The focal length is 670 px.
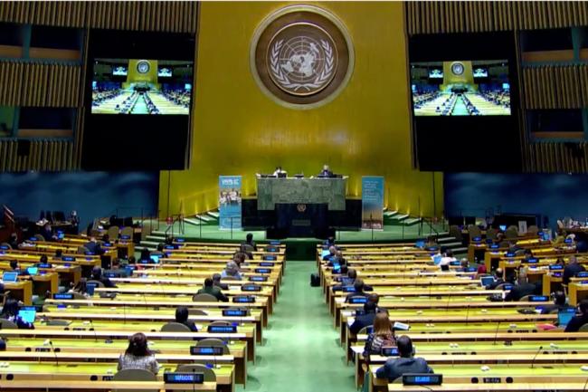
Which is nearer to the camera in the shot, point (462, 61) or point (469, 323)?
point (469, 323)

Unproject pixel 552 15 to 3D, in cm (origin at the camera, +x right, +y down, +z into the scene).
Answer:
(815, -568, 2105)

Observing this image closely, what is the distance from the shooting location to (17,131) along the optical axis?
72.9ft

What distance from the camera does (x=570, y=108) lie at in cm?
2141

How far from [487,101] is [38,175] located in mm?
15162

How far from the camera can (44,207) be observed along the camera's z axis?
22828 millimetres

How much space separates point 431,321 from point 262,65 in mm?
16686

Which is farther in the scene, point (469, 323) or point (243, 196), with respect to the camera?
point (243, 196)

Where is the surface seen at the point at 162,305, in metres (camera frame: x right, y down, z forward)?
(-1.76, 1.46, 8.93)

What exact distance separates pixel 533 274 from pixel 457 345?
681cm

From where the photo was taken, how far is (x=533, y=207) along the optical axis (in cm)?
2305

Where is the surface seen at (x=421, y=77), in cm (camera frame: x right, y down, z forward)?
(412, -384, 2162)

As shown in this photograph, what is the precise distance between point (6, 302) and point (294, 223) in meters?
11.7

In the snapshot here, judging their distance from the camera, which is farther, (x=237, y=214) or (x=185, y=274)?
(x=237, y=214)

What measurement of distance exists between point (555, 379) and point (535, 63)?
18689 mm

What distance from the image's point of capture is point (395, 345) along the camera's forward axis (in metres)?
6.21

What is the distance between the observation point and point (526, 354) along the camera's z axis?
20.3 feet

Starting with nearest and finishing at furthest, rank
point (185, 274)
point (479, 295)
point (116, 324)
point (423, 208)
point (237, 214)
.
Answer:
point (116, 324), point (479, 295), point (185, 274), point (237, 214), point (423, 208)

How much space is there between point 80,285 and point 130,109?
477 inches

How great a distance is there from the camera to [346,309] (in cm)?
896

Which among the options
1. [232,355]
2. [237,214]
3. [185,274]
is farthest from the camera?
[237,214]

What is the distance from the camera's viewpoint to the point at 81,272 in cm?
1402

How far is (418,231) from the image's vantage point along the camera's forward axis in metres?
21.1
